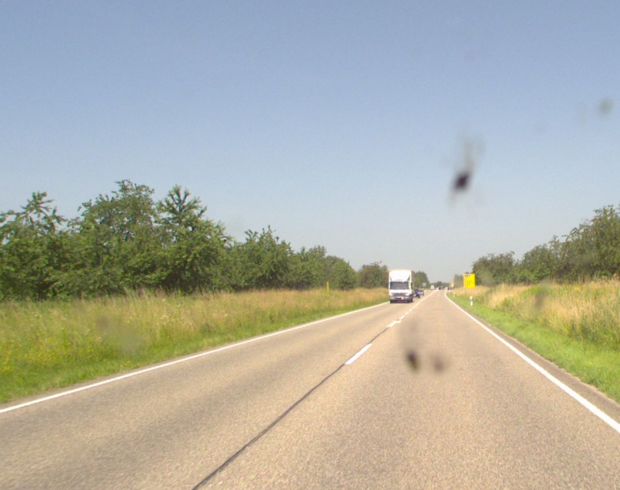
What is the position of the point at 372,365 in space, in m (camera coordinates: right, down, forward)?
(1.32, 2.42, 11.24)

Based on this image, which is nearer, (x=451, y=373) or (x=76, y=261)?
(x=451, y=373)

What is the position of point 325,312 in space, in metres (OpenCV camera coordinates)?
(1.19, 3.99, 33.83)

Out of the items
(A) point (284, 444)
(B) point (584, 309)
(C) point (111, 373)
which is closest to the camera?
(A) point (284, 444)

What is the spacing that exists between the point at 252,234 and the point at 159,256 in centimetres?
2654

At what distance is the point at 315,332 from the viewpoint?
20769mm

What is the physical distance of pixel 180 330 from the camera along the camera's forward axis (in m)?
19.6

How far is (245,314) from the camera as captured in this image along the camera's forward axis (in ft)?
84.7

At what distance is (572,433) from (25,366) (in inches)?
433

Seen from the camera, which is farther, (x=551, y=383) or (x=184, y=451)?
(x=551, y=383)

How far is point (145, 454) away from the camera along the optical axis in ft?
18.7

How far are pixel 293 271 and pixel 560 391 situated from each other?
58526 millimetres

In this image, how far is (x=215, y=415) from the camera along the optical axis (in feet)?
23.7

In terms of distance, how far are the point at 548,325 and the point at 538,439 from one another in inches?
647

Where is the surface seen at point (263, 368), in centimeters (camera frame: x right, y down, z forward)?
(-82, 244, 1146)

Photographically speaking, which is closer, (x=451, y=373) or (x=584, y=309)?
(x=451, y=373)

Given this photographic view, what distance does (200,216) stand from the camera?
4319 centimetres

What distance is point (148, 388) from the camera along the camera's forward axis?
9633 mm

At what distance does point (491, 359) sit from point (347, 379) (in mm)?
3688

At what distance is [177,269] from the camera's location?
40771 millimetres

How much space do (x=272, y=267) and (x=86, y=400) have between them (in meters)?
54.3

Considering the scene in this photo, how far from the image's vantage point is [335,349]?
574 inches

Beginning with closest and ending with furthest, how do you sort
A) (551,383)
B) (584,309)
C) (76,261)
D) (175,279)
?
(551,383) → (584,309) → (76,261) → (175,279)
